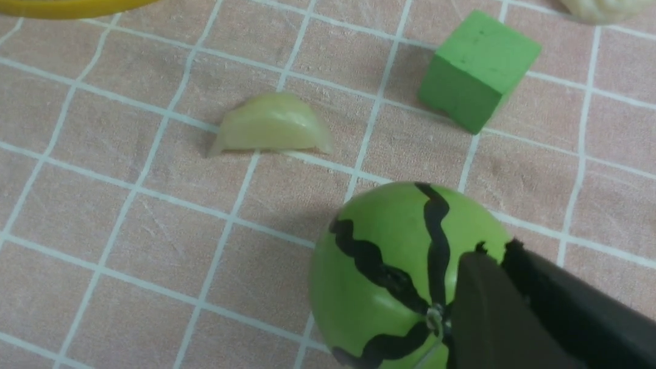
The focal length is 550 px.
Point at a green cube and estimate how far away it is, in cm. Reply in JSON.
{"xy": [483, 59], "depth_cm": 24.2}
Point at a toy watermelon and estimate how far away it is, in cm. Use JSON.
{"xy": [405, 228], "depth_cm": 18.0}
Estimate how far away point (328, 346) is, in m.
0.196
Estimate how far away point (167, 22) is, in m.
0.295
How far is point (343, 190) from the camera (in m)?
0.260
